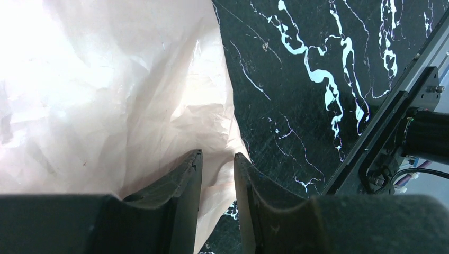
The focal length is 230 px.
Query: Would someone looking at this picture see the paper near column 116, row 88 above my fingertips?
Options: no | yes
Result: yes
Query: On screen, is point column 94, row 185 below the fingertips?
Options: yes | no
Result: yes
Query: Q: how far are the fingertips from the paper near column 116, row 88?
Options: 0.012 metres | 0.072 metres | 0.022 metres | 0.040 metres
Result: 0.072 metres
